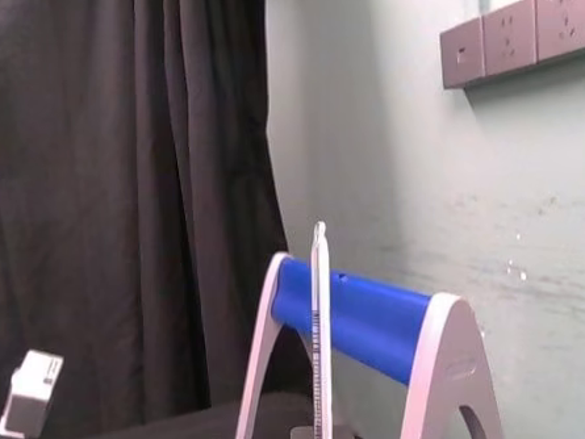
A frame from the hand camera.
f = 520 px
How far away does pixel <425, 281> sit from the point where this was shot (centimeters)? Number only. 97
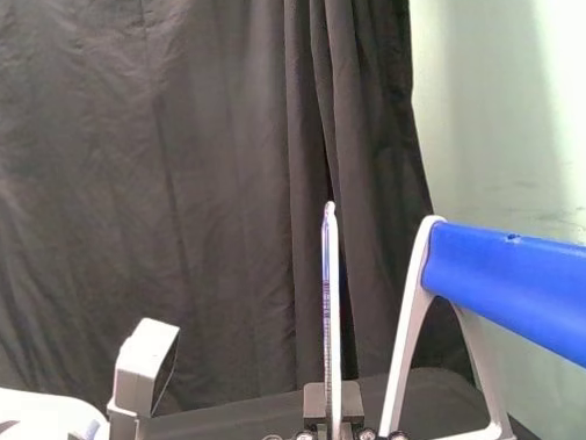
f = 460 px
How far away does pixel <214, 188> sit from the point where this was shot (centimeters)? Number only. 122
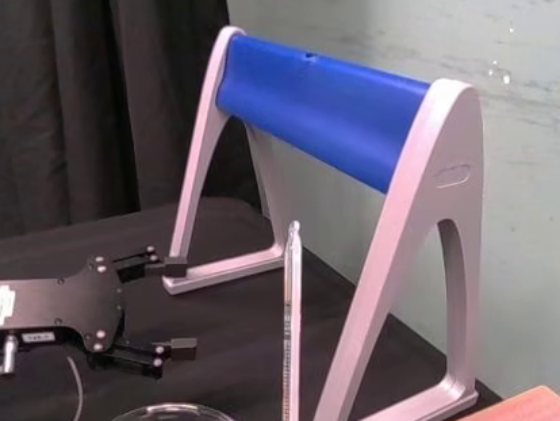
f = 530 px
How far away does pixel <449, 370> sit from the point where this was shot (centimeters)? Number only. 44
